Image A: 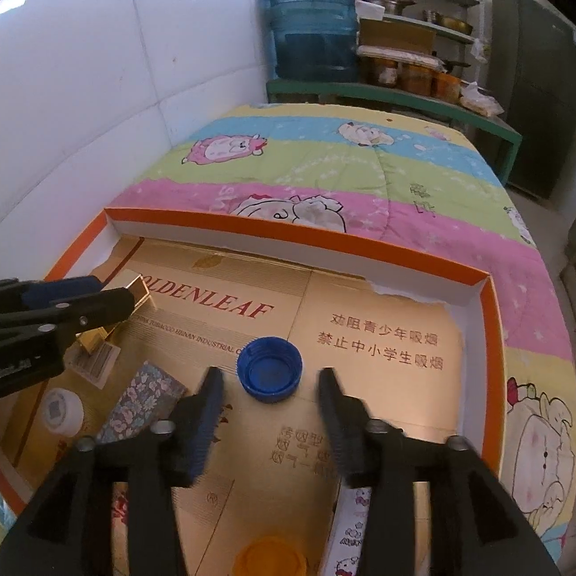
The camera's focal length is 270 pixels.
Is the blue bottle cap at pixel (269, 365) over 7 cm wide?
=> no
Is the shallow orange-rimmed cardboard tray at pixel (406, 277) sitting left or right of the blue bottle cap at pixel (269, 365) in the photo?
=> right
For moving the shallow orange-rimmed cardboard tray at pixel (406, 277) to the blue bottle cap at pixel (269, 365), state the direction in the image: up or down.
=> down
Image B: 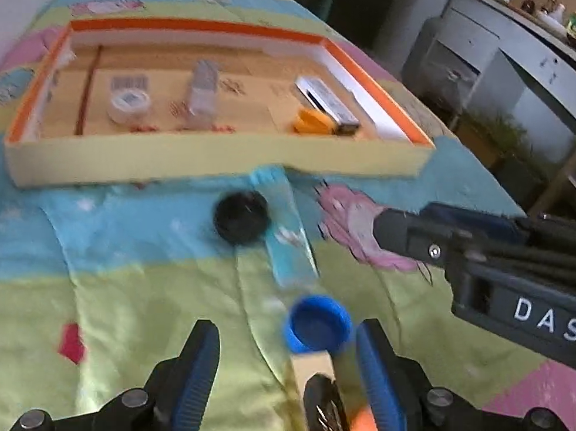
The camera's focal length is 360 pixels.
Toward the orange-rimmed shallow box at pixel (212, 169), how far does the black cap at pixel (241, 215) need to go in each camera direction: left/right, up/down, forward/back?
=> left 2.1 cm, up 3.0 cm, forward 2.4 cm
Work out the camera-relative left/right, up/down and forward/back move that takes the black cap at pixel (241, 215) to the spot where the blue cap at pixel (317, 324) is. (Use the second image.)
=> right 3.8 cm, down 5.3 cm, back 2.0 cm
